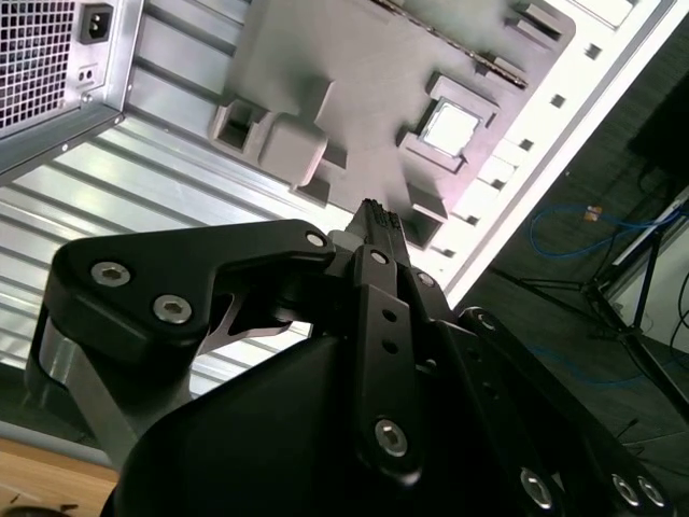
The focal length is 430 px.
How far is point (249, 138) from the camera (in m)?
0.31
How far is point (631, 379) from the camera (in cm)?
167.6
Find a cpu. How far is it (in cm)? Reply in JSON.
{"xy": [449, 126], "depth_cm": 33.0}
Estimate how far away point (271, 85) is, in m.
0.33
